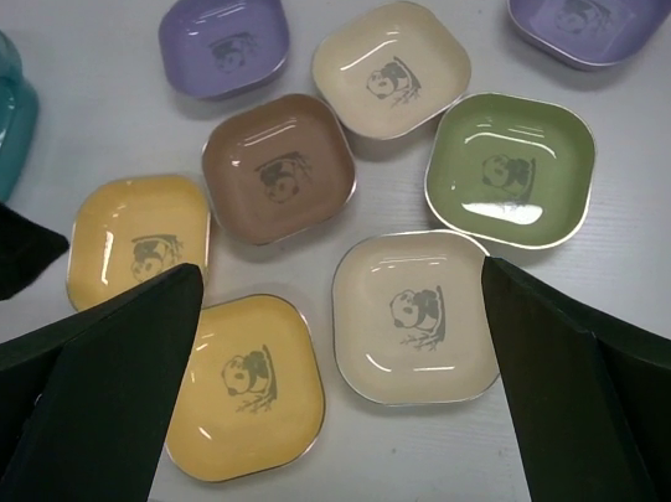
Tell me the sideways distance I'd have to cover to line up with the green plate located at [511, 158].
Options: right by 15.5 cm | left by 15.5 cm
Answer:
right by 15.5 cm
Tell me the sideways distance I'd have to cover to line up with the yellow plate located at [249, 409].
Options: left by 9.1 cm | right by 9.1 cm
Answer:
left by 9.1 cm
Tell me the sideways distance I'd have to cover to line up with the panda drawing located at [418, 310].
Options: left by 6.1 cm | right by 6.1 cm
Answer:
right by 6.1 cm
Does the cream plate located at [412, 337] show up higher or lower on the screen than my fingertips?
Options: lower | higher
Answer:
lower
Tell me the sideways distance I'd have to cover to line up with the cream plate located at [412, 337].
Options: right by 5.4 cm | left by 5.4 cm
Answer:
right by 5.4 cm
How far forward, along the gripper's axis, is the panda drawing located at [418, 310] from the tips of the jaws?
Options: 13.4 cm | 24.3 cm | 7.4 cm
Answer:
13.4 cm
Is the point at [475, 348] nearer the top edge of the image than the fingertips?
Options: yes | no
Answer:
no
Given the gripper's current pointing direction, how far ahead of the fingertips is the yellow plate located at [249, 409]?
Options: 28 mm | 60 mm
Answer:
60 mm
